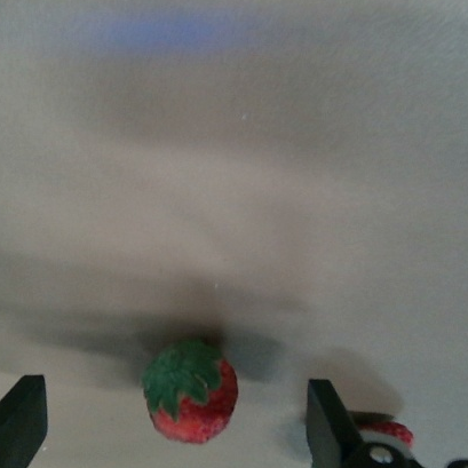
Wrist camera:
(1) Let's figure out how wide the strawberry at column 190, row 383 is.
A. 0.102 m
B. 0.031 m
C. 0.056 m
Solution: B
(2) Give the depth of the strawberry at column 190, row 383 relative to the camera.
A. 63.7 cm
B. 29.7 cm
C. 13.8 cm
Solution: C
